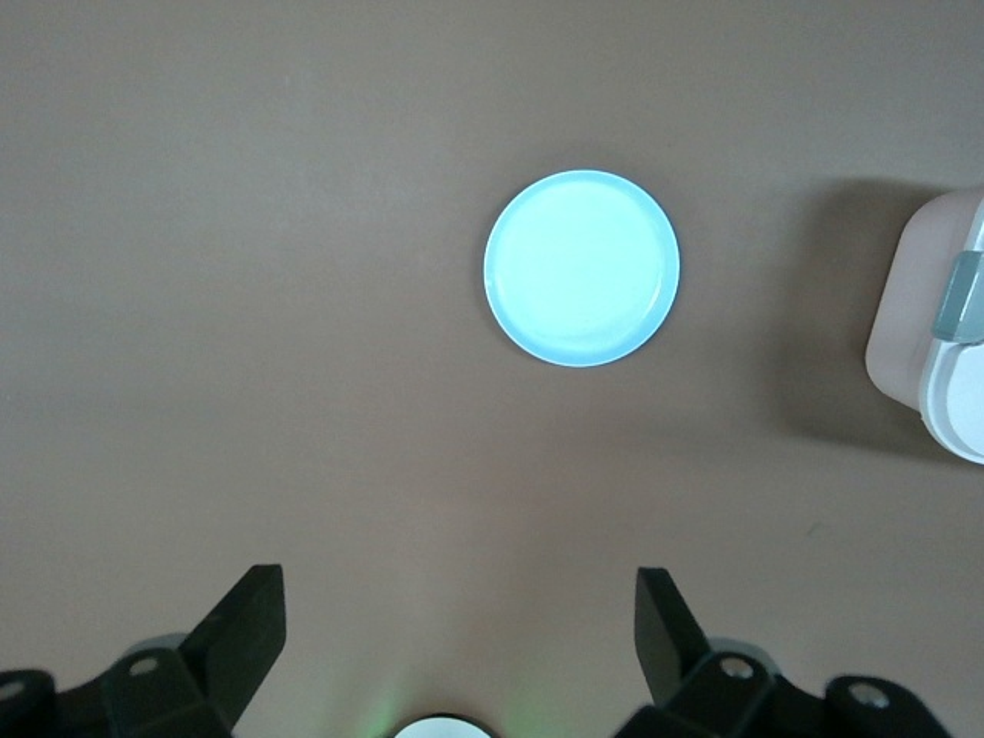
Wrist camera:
Prompt: need width of the light blue plate located at (581, 254)
Report lengths in centimetres. Tell me briefly.
Response: About 18.5 cm, judging by the image.

